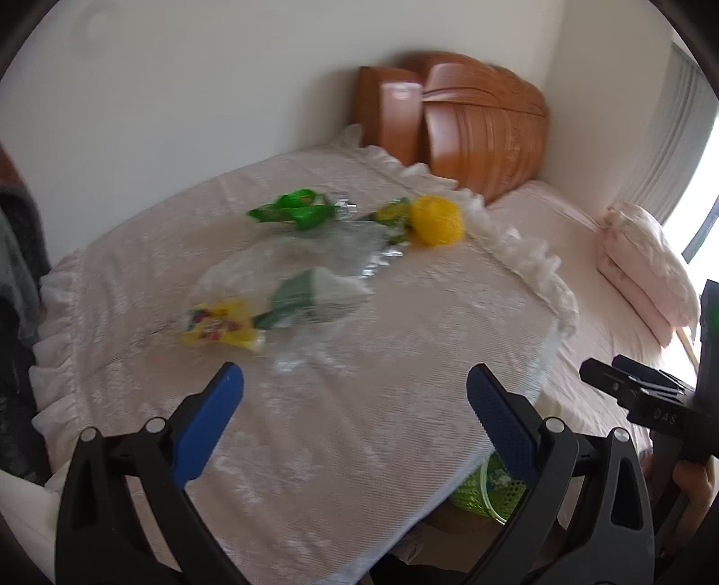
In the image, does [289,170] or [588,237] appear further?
[588,237]

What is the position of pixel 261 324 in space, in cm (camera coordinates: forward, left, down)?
(22.6, 7.9, 2.6)

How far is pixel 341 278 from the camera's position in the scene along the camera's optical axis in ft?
0.814

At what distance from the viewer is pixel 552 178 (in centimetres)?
134.8

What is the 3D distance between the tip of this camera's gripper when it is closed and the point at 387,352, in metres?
0.144

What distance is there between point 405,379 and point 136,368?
11.08 inches

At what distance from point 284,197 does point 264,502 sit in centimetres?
32.1

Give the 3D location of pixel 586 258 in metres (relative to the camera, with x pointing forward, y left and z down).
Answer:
(0.961, -1.092, -0.167)

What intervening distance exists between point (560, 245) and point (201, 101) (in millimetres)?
1345

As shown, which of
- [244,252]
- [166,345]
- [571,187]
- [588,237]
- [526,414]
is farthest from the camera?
[571,187]

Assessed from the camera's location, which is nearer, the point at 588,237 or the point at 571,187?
the point at 588,237

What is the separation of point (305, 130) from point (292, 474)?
603 millimetres

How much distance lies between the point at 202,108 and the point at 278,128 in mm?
171

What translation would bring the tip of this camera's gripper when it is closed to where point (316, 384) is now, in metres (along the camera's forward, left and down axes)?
(0.111, 0.035, 0.048)

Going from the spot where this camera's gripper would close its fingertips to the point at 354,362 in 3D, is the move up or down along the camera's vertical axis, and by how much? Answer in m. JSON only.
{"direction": "down", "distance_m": 0.031}

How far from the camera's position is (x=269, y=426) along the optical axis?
0.695ft

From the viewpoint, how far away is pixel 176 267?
1.007 feet

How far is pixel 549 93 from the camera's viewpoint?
3.408ft

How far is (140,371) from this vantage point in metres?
0.218

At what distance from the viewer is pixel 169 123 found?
0.328 m

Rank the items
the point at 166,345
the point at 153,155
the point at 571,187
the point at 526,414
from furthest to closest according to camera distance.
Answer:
1. the point at 571,187
2. the point at 153,155
3. the point at 166,345
4. the point at 526,414

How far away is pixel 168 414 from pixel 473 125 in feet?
3.095

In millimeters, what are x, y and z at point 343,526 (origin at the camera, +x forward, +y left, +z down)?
(164, 9, 186)

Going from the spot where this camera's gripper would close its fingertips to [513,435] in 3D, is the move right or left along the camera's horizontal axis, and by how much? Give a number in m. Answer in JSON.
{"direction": "right", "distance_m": 0.052}

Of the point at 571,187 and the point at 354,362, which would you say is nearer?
the point at 354,362

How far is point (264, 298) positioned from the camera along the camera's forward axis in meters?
0.284

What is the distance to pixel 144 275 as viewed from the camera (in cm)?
29.5
